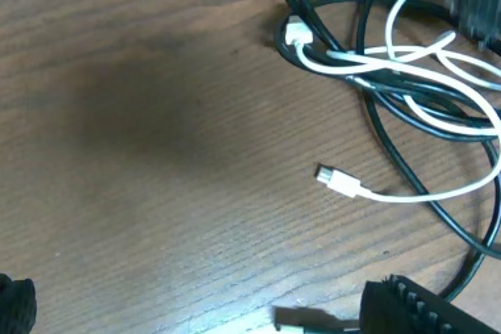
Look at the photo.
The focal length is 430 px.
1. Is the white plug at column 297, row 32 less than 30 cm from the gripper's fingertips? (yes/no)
yes
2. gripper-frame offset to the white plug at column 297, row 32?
right: 5.6 cm, then up: 2.5 cm, then forward: 18.0 cm
